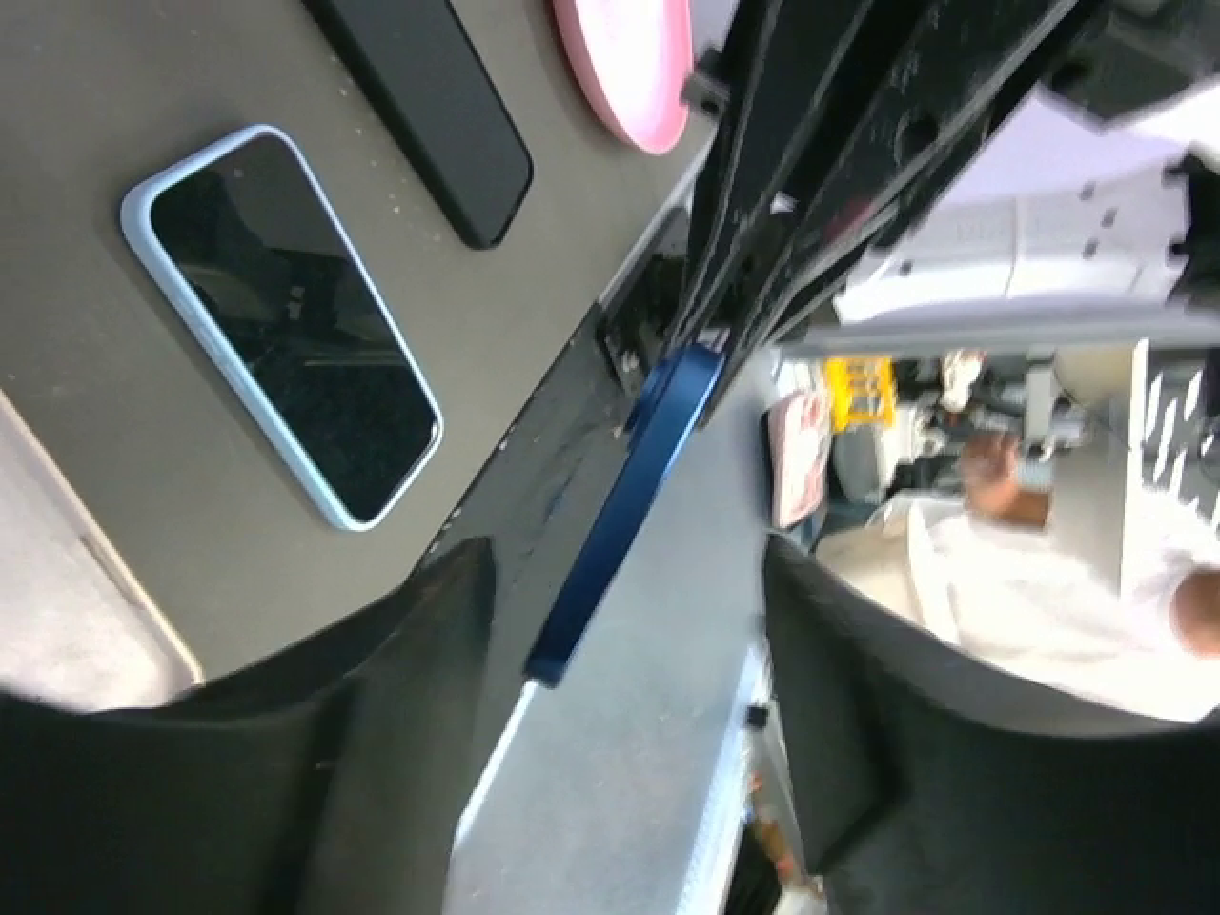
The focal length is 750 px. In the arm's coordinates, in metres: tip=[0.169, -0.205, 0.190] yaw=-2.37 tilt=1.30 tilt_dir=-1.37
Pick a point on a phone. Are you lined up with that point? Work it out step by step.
Phone: at (235, 229)
Going straight down, the gripper lands at: (127, 541)
Error right in the picture: about 0.023 m
Error up in the picture: about 0.107 m
Picture right, in the arm's axes = (cos(yaw), sin(yaw)) = (cos(-2.37), sin(-2.37)) = (-0.717, -0.697)
Picture up, in the arm's axes = (-sin(yaw), cos(yaw)) = (0.697, -0.717)
Move = error right * picture right + error up * picture up = 0.023 * (-0.717, -0.697) + 0.107 * (0.697, -0.717) = (0.058, -0.093) m
New position = tip + move = (0.169, -0.205) + (0.058, -0.093) = (0.227, -0.298) m
Distance to move = sqrt(0.058^2 + (-0.093)^2) = 0.110 m
Lined up (within 0.02 m)? 0.110 >= 0.02, so no
